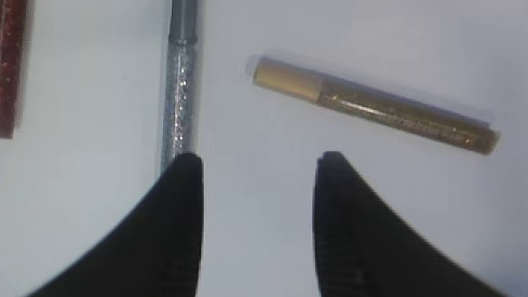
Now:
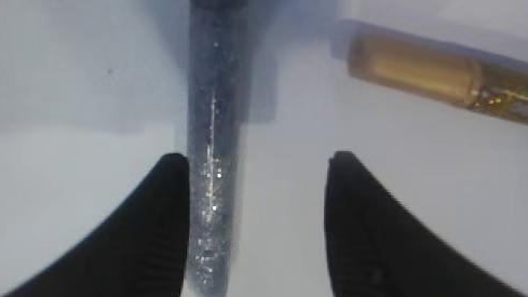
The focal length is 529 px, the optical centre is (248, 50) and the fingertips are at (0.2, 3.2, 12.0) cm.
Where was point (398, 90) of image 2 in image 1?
[279, 92]
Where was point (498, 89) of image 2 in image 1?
[331, 93]
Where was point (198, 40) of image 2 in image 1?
[171, 61]
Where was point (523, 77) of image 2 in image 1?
[346, 88]
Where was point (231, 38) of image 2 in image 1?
[189, 59]
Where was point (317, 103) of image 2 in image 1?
[237, 100]
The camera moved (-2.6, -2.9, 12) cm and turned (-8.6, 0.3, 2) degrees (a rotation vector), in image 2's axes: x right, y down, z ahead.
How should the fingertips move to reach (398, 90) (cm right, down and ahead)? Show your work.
Same point in image 1: (279, 92)
Lens distortion: small
Without the rotation = (279, 92) rotated by (8.6, -0.3, -2) degrees = (276, 11)
Parallax in x = 276 - 398 = -122 px
Pixels from centre = 276 - 248 = 28 px
Depth = (focal length * move right - pixels from centre * move ahead) / parallax = (529 * (-2.6) - 28 * 12) / (-122) = (-1375.4 - 336) / (-122) = -1711.4 / (-122) = 14.0 cm
Right of the camera = (x - centre x) * depth / focal length = (398 - 248) * 14.0 / 529 = 4.0 cm
Down from the camera = (y - centre y) * depth / focal length = (90 - 50) * 14.0 / 529 = 1.1 cm
Offset = (right, down, depth) - fingertips = (4.0, 1.1, 14.0) - (0.2, 3.2, 12.0) = (3.8, -2.1, 2.0) cm
Between the fingers? no
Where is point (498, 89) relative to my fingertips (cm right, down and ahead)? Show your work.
Same point in image 1: (331, 93)
Lens distortion: small
Without the rotation = (331, 93) rotated by (8.6, -0.3, -2) degrees = (328, 11)
Parallax in x = 328 - 498 = -170 px
Pixels from centre = 328 - 248 = 80 px
Depth = (focal length * move right - pixels from centre * move ahead) / parallax = (529 * (-2.6) - 80 * 12) / (-170) = (-1375.4 - 960) / (-170) = -2335.4 / (-170) = 13.7 cm
Right of the camera = (x - centre x) * depth / focal length = (498 - 248) * 13.7 / 529 = 6.5 cm
Down from the camera = (y - centre y) * depth / focal length = (89 - 50) * 13.7 / 529 = 1.0 cm
Offset = (right, down, depth) - fingertips = (6.5, 1.0, 13.7) - (0.2, 3.2, 12.0) = (6.3, -2.2, 1.7) cm
Between the fingers? no
